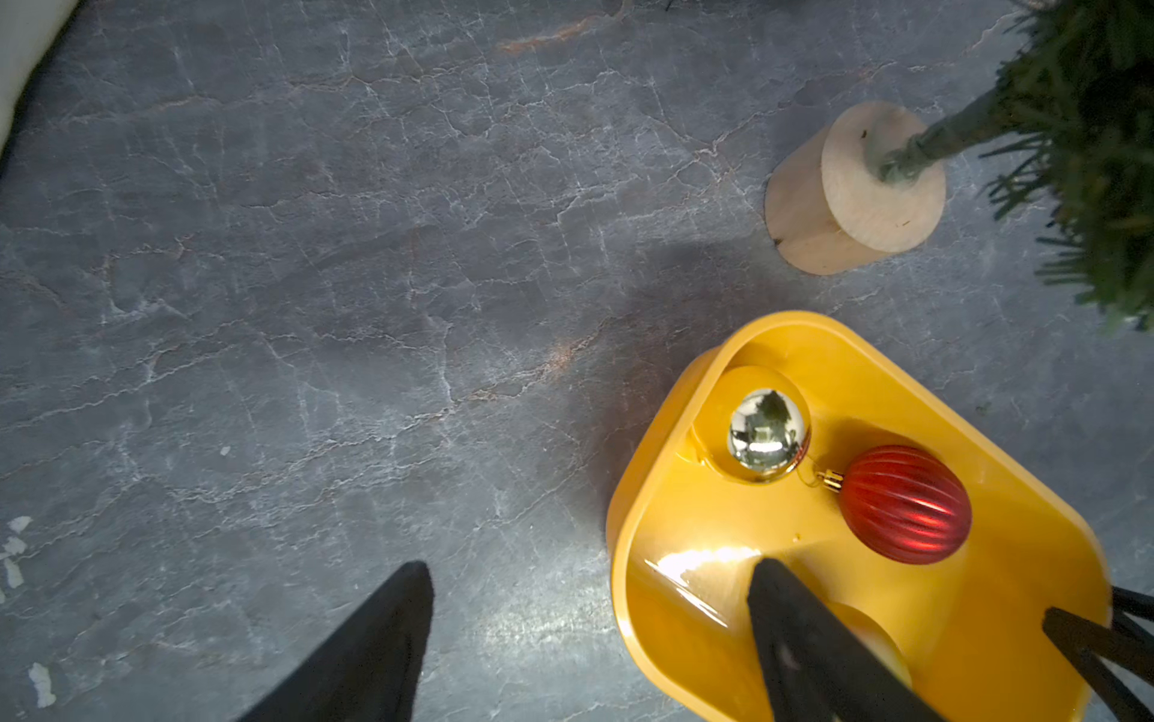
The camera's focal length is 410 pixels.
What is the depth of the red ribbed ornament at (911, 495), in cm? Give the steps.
Actual size ≈ 5.2 cm
Endpoints: (875, 550), (936, 459)
Size in pixels = √((936 - 875)² + (550 - 459)²) = 110 px
Distance from the camera = focal length × actual size / size in pixels = 410 × 5.2 / 110 = 19.4 cm
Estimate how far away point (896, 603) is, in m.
0.245
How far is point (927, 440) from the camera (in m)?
0.201
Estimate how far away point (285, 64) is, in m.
0.210
